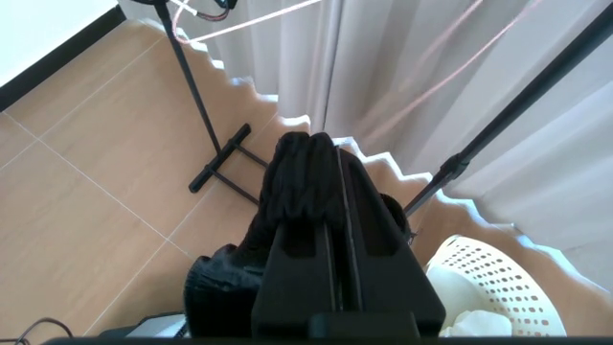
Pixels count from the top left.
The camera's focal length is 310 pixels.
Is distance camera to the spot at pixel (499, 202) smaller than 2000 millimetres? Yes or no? Yes
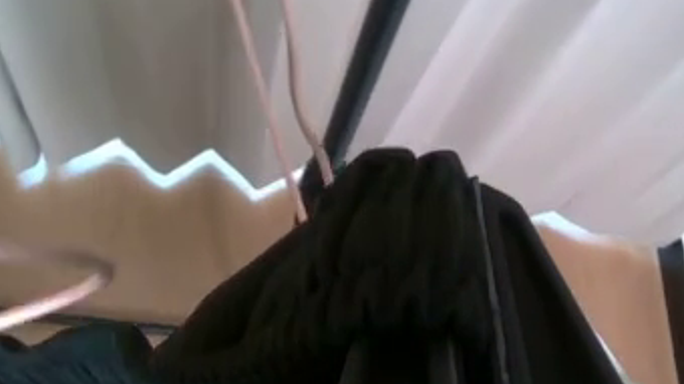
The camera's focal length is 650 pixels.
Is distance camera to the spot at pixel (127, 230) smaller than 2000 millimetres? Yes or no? Yes
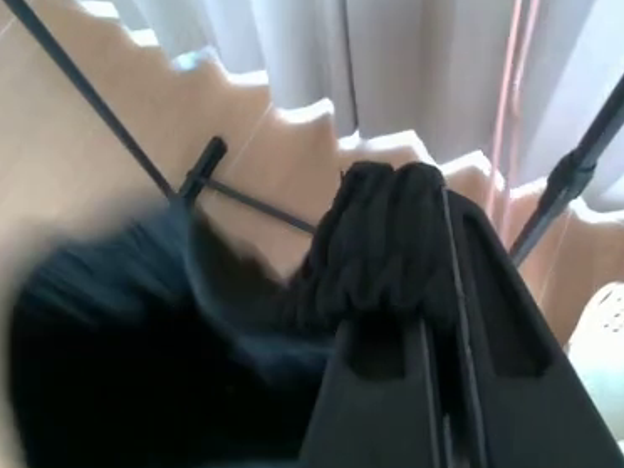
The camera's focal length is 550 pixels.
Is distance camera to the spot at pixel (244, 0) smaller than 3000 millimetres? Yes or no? Yes
